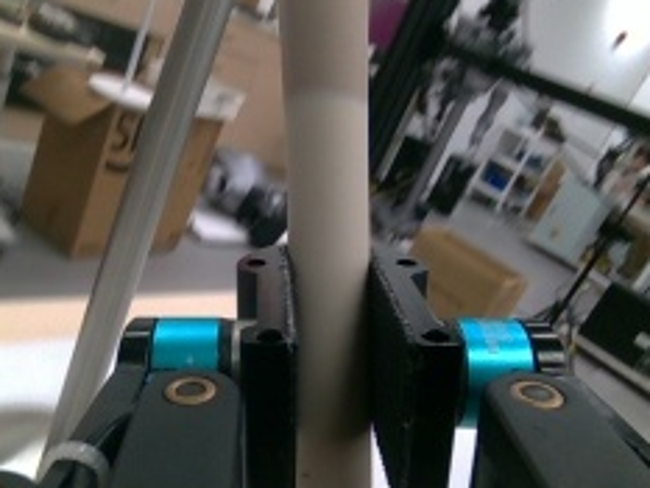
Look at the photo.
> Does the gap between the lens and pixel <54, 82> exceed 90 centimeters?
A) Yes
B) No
A) Yes
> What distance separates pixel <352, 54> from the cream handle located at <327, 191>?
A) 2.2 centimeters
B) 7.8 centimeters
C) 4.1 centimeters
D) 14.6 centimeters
A) 2.2 centimeters
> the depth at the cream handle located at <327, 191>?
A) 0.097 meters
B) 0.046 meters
A) 0.097 meters
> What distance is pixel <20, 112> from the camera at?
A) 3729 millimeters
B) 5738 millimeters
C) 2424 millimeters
C) 2424 millimeters
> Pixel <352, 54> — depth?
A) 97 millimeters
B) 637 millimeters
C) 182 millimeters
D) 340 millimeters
A) 97 millimeters
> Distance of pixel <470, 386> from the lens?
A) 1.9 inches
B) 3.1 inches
B) 3.1 inches
